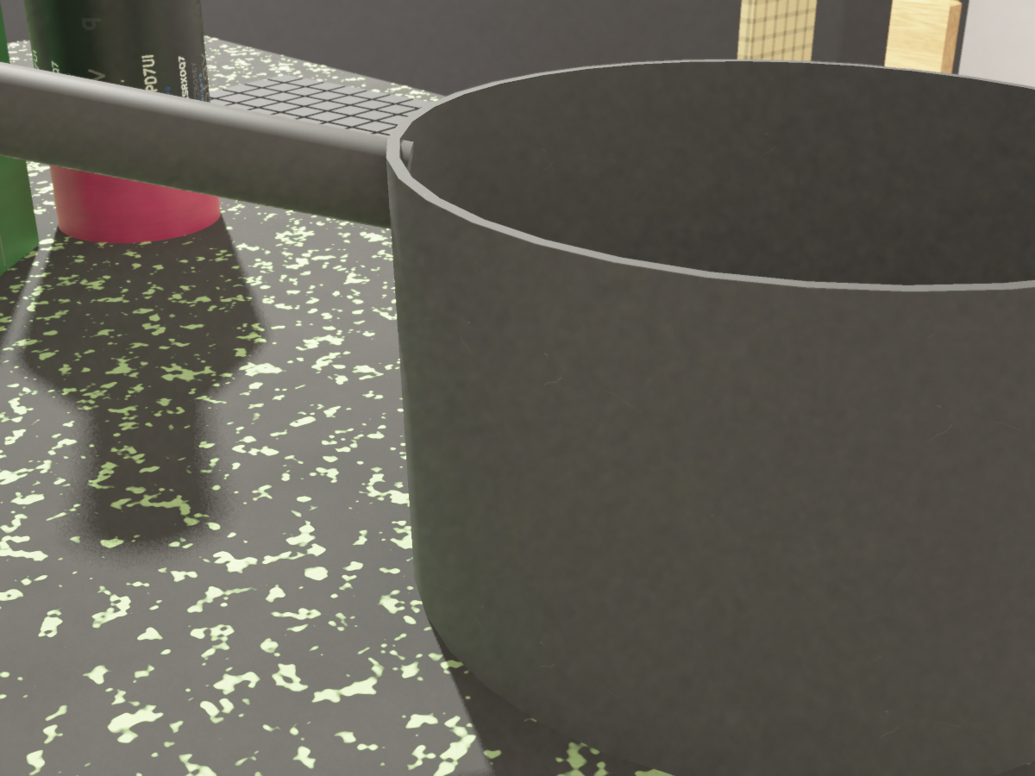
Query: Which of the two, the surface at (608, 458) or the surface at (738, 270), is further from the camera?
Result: the surface at (738, 270)
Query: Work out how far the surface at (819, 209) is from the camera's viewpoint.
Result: approximately 413 millimetres
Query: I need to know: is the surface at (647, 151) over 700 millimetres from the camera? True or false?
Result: false
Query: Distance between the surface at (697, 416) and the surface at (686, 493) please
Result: approximately 17 millimetres
